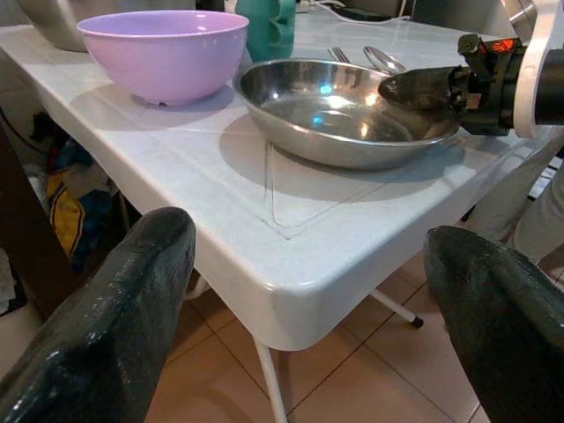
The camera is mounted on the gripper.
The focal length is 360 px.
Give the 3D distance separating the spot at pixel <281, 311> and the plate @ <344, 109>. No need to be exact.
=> 8 in
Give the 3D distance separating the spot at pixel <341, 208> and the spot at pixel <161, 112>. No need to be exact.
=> 8 in
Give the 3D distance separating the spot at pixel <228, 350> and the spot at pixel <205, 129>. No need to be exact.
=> 30 in
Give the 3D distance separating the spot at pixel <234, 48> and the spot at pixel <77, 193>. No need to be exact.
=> 25 in
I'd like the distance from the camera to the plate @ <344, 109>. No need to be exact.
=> 13 in
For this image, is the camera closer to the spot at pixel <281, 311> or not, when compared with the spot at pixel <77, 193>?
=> yes
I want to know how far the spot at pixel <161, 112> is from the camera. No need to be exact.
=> 13 in
